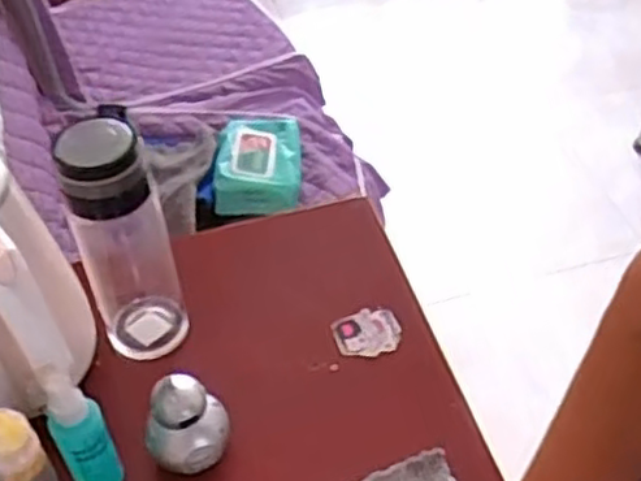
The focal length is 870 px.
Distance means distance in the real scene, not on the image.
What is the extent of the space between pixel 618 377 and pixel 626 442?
4.8cm

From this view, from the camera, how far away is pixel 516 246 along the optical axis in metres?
2.05

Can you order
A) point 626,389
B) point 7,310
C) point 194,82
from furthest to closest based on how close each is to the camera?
point 194,82 → point 7,310 → point 626,389

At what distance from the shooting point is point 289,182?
4.231 ft

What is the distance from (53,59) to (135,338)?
2.514ft

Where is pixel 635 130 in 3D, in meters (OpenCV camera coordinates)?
(0.769, -0.269, 2.102)

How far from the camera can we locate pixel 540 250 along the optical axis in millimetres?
1986

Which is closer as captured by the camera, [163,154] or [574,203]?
[163,154]

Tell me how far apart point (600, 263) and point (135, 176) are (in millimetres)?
1455

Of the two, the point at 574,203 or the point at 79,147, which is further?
the point at 574,203

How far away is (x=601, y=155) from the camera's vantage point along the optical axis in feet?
6.90

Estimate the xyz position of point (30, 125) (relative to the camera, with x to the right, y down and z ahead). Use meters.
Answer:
(-0.386, -0.153, 1.173)

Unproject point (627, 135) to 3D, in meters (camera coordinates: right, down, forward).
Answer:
(0.753, -0.257, 2.112)

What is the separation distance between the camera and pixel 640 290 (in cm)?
45.3

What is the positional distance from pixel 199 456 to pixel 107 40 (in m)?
1.18

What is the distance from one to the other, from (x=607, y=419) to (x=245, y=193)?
2.750 ft

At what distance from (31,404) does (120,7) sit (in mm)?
1252

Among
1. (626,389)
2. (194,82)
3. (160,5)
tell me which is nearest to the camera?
(626,389)

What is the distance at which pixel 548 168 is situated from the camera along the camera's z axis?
216.8 cm

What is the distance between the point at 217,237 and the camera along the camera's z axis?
2.814 ft

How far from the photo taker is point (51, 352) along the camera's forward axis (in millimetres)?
598

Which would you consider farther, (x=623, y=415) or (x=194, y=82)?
(x=194, y=82)

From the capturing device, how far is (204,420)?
658 millimetres
